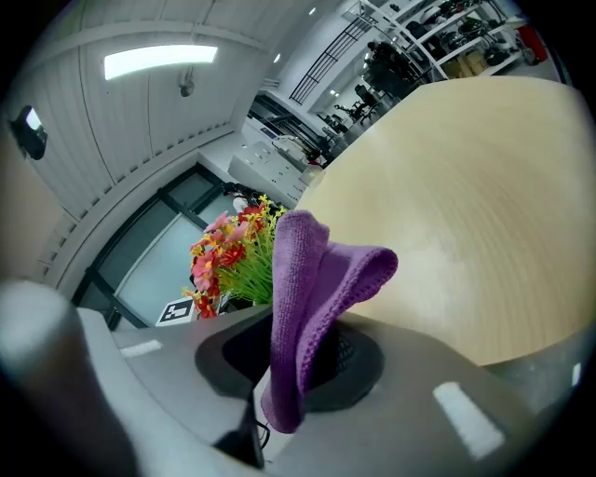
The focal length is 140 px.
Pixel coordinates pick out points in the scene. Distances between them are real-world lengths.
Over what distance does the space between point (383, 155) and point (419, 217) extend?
0.989 ft

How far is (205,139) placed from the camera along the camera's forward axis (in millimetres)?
2247

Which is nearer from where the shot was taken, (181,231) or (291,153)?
(181,231)

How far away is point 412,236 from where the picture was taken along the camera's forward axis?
0.155 metres

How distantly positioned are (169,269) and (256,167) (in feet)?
6.999

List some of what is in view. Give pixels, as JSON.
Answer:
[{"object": "tabletop", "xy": [466, 204]}, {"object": "cloth", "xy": [311, 298]}]

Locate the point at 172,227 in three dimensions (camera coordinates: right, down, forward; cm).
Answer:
(-201.4, -15.3, 190.0)

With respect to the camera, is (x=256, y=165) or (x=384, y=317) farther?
(x=256, y=165)

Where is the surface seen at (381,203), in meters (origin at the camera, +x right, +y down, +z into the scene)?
(0.170, -0.066, 0.250)

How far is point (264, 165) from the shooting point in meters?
2.278

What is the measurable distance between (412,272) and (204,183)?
3.325 metres

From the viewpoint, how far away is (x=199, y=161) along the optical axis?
232.4 cm

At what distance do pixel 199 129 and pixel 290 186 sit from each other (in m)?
2.194

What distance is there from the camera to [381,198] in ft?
0.842

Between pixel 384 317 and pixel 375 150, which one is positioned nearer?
pixel 384 317

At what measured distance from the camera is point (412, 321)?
10.0 cm

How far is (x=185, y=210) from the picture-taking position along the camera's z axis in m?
1.996

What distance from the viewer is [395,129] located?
363 millimetres
